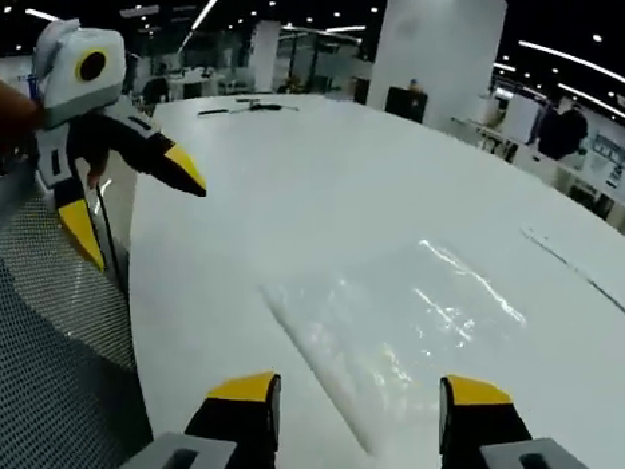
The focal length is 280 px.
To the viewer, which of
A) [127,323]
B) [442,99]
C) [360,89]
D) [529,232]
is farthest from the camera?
[360,89]

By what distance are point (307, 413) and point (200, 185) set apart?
172 millimetres

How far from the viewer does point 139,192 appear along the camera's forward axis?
1.307ft

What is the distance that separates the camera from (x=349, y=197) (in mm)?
444

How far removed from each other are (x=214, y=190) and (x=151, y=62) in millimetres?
5623

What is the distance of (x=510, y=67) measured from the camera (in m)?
3.457

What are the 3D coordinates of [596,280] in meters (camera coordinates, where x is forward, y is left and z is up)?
(0.302, -0.490, -0.081)

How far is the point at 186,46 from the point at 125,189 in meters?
3.668

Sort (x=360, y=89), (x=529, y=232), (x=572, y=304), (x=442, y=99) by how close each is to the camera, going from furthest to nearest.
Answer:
(x=360, y=89), (x=442, y=99), (x=529, y=232), (x=572, y=304)

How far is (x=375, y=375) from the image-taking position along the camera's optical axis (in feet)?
0.626

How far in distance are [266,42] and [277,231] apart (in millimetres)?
5478

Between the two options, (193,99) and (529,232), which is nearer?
(529,232)

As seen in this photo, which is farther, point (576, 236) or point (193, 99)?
point (193, 99)

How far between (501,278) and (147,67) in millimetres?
6011

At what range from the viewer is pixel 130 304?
0.721ft

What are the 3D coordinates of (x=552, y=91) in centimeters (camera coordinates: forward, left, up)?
(307.5, -396.5, 255.0)

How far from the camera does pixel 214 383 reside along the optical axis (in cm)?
17.4

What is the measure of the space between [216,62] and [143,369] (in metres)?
5.606

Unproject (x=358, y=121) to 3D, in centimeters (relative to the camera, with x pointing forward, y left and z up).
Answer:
(106.0, -17.1, 45.4)

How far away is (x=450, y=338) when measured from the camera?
222 millimetres

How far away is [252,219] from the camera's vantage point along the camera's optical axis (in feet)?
1.187

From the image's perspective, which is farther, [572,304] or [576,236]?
[576,236]

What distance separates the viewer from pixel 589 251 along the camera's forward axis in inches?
15.45
